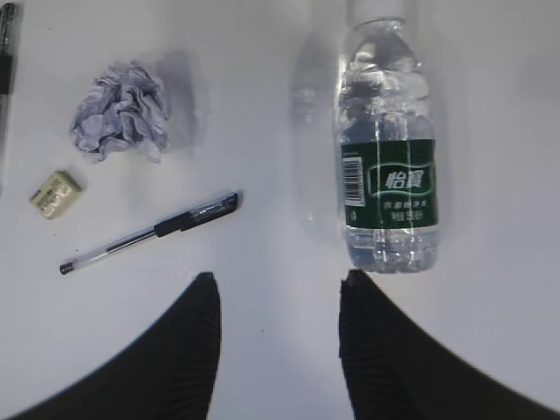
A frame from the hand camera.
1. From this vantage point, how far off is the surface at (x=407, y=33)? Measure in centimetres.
30.8 cm
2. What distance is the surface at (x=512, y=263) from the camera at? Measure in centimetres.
31.8 cm
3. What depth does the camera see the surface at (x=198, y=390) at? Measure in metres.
0.094 m
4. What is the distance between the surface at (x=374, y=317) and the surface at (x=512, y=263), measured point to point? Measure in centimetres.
27.2 cm
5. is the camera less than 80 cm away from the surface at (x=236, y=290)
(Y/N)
Y
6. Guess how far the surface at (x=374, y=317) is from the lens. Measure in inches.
3.6 in
